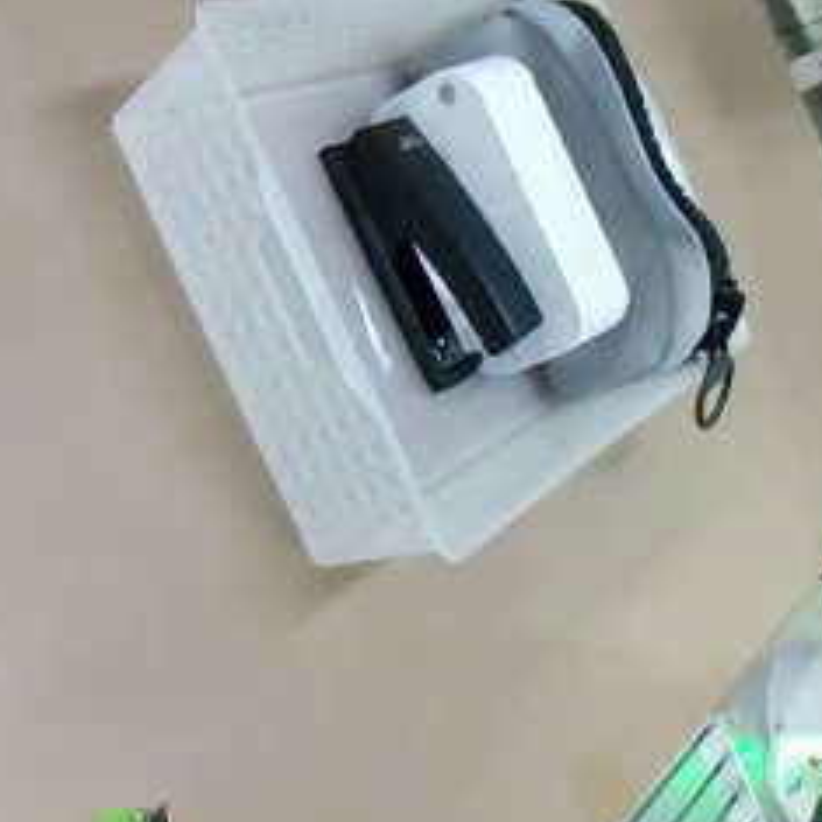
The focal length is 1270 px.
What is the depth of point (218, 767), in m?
0.43
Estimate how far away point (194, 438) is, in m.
0.46
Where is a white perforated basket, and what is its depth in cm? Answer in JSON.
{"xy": [383, 466], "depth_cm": 43.8}
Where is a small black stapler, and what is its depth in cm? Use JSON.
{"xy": [414, 222], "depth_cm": 53.6}
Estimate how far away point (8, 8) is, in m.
0.45
